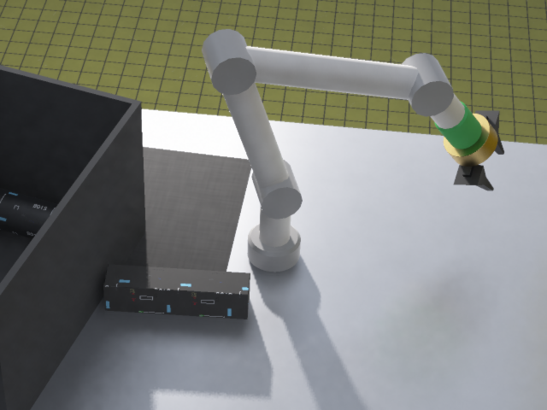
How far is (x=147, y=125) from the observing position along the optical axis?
2.046 metres

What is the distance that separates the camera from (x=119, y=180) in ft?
5.662

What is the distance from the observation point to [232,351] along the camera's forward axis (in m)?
1.719

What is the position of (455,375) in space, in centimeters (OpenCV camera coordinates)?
(22.3, 20.8, 170.3)

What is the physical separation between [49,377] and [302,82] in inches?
18.32

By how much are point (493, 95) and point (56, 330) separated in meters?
2.165

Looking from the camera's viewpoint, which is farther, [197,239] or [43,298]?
[197,239]

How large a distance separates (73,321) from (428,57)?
538mm

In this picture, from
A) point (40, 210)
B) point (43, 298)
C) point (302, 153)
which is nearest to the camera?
point (43, 298)

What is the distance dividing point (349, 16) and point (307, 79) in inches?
89.02

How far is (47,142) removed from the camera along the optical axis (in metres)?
1.820

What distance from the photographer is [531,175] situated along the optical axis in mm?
1991

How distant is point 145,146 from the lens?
6.591 ft

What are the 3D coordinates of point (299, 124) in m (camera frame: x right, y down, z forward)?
(0.038, -0.119, 2.060)

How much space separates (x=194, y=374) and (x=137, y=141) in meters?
0.301

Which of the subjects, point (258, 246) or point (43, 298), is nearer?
point (43, 298)

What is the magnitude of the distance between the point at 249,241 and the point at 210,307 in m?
0.118

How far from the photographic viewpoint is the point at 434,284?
5.968 ft

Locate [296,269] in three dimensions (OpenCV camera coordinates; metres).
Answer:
(0.030, 0.085, 1.831)

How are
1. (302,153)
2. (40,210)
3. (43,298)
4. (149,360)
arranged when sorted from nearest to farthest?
(43,298)
(149,360)
(40,210)
(302,153)

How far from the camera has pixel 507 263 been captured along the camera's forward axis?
1854mm

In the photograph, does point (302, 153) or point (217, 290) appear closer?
point (217, 290)

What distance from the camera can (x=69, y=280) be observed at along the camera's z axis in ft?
5.422
